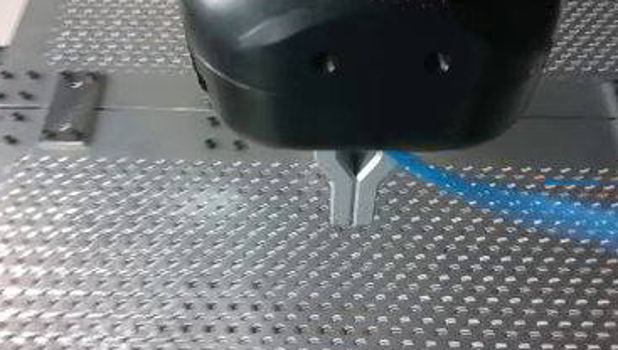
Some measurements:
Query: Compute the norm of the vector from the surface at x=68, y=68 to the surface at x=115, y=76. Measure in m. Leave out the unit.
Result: 0.058
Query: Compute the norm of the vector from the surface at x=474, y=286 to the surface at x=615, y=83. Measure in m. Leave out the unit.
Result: 0.308
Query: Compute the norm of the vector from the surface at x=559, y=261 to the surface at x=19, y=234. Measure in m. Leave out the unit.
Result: 0.512
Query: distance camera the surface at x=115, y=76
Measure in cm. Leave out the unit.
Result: 59.5
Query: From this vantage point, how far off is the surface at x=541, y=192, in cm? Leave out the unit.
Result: 51.6
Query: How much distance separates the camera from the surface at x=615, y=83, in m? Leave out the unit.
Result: 0.580
